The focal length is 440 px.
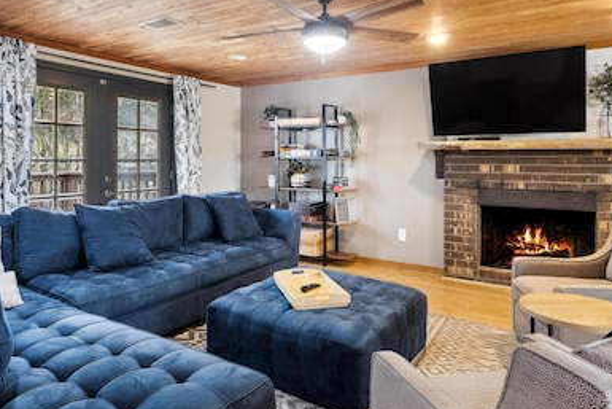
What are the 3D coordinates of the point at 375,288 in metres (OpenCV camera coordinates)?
(0.42, 0.50, 2.83)

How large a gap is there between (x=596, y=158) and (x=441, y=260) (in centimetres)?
176

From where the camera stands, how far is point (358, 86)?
527 cm

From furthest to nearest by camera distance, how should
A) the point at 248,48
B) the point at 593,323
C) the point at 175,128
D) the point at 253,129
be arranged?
the point at 253,129 → the point at 175,128 → the point at 248,48 → the point at 593,323

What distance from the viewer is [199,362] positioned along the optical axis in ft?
5.52

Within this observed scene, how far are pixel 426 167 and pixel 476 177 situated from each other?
1.81 feet

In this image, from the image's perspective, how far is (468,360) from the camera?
2857 mm

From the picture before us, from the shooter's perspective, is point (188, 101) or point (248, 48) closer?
point (248, 48)

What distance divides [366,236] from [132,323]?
10.6 ft

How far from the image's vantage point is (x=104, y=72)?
14.4 feet

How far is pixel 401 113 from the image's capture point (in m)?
5.03

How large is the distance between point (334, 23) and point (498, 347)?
2.32 metres

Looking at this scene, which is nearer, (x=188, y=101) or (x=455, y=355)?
(x=455, y=355)

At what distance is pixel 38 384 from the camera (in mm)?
1492

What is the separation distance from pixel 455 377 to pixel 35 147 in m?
3.92

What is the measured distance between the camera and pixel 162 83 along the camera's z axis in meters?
5.07

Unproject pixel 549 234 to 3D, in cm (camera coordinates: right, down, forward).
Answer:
(244, 27, 467)

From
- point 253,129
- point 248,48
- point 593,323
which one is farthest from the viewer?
point 253,129

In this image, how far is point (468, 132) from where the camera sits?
4554 mm

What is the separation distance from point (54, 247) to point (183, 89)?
282 cm

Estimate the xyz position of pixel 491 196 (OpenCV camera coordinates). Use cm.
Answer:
(186, -11, 459)

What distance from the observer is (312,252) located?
209 inches
